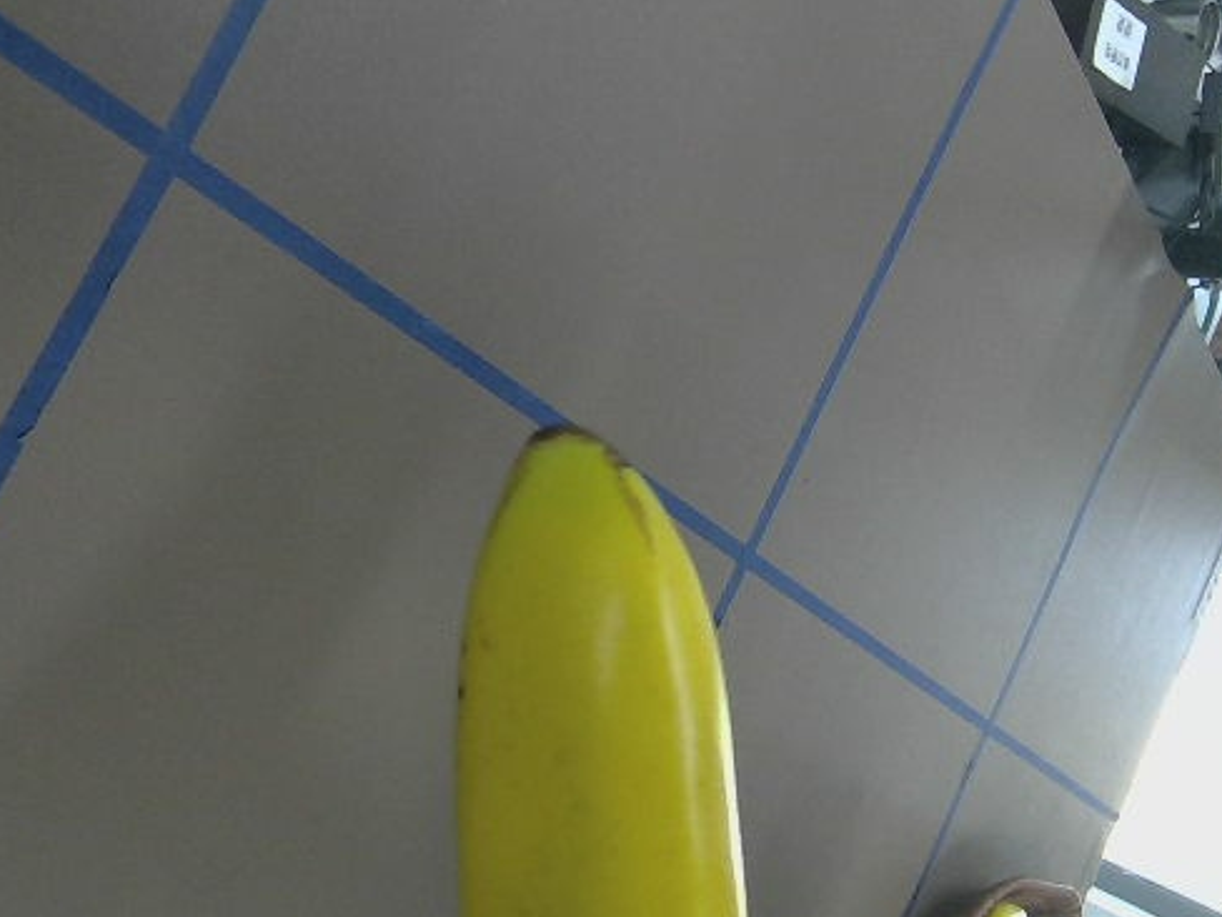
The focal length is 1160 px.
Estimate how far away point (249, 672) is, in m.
0.447
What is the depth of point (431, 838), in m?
0.533
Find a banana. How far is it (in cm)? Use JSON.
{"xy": [602, 860], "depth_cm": 14.4}
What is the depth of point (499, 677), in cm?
15.3
